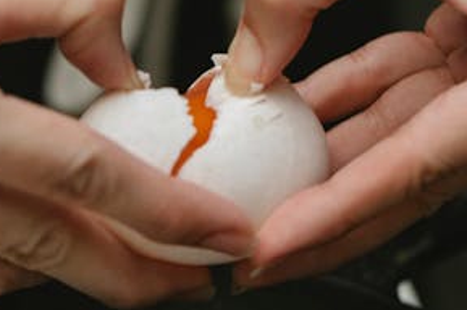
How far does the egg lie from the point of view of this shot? 48.9 centimeters.
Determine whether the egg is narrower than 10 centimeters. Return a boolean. True
